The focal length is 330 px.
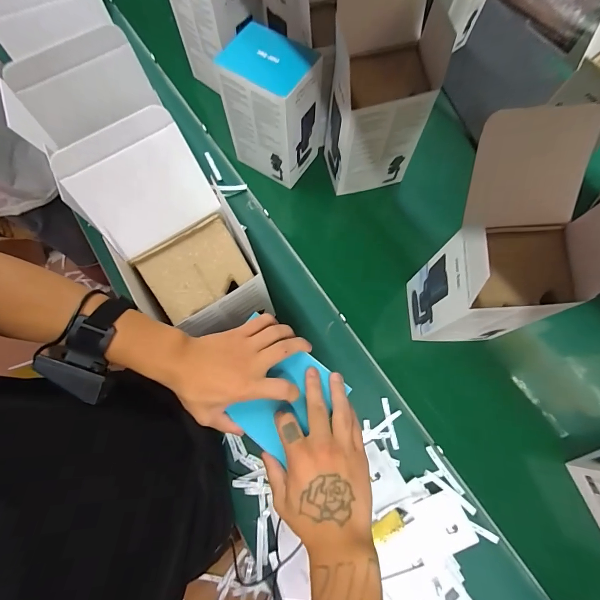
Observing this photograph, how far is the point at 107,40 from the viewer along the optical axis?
0.379 meters

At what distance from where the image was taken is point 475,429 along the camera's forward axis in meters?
0.695

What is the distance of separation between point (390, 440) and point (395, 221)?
43.0 cm

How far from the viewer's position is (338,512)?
0.938 feet

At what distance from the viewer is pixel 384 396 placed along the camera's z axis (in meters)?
0.594

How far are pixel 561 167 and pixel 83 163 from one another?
56.6cm

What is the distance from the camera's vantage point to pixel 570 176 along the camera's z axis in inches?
16.28

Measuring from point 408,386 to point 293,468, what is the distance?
53.2 cm

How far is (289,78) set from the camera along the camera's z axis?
0.528m

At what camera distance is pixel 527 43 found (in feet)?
2.693

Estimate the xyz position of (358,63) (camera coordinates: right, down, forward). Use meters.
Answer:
(0.094, -0.384, 0.537)

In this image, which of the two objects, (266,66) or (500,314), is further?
(266,66)

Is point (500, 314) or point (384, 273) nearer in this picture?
point (500, 314)

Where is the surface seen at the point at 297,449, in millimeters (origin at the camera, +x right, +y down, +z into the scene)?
(-3, 140, 311)

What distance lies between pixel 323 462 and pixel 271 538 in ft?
1.112

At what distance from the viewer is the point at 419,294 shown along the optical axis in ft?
1.974

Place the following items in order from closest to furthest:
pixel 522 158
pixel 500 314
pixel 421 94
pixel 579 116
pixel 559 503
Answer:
pixel 579 116 → pixel 522 158 → pixel 500 314 → pixel 421 94 → pixel 559 503

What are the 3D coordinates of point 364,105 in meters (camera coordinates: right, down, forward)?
(0.100, -0.302, 0.514)

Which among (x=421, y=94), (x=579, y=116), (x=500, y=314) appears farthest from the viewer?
(x=421, y=94)

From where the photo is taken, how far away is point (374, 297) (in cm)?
75.9

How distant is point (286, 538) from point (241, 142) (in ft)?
2.420

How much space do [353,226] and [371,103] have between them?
0.263 m
